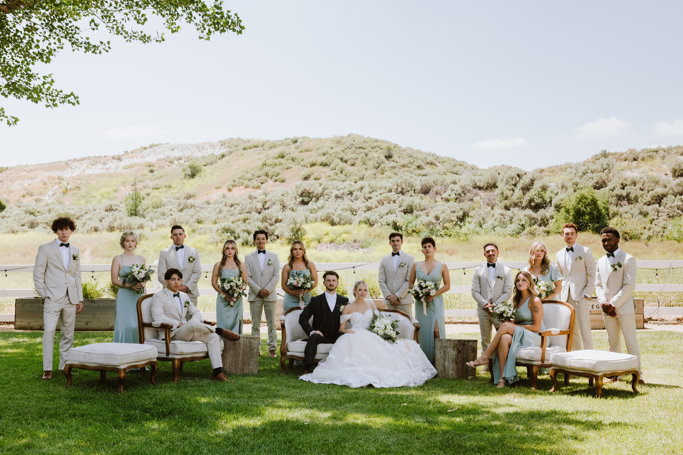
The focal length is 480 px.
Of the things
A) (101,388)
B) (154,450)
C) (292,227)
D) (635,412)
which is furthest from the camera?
(292,227)

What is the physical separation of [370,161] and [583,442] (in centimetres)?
3829

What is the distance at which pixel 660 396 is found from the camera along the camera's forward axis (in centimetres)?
479

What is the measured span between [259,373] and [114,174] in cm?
4568

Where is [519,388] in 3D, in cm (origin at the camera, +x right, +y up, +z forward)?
(195, -177, 525)

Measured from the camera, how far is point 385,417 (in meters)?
4.14

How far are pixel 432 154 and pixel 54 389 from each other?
42511mm

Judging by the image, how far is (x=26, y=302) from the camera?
962cm

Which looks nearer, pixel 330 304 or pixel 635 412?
pixel 635 412

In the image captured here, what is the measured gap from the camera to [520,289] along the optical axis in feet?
19.1

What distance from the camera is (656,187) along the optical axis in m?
28.4

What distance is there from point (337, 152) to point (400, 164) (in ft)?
20.0

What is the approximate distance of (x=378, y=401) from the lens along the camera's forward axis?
467cm

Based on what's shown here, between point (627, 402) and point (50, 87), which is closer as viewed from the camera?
point (627, 402)

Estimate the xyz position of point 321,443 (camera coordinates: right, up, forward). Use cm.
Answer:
(-14, -159, 351)

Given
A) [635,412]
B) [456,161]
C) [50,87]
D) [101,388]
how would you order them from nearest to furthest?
[635,412] < [101,388] < [50,87] < [456,161]

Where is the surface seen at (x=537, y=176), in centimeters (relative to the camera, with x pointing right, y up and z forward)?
(1295, 341, 3173)

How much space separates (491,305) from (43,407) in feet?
16.6

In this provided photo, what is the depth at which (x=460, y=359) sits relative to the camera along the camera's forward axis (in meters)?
5.80

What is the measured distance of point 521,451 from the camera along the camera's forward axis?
3.37 metres

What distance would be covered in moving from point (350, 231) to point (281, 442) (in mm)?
23491

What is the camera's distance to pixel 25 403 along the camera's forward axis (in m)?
4.52

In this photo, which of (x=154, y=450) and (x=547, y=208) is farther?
(x=547, y=208)
